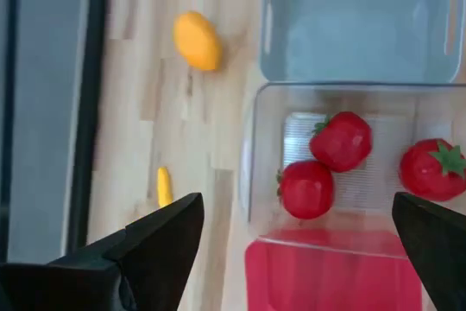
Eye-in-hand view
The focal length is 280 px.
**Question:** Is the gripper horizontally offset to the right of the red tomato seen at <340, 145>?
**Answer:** No.

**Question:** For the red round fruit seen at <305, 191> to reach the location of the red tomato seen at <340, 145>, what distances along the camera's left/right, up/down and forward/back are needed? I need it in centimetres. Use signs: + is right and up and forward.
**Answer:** 3.6, 4.9, -0.5

